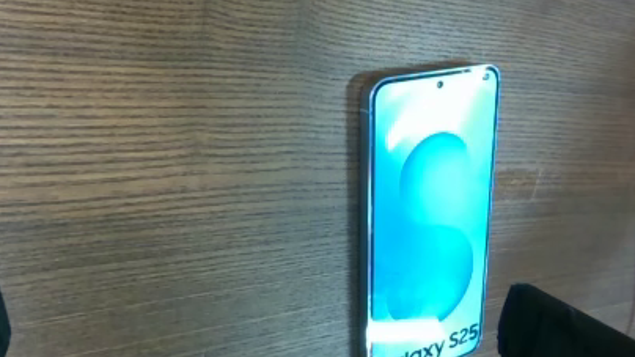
Input: Would the gripper have to move left or right to meet the phone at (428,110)?
Output: right
Input: How much farther forward along the tool axis is the phone than the fingertips (inches)? Leave out the unit.
Output: 4.7
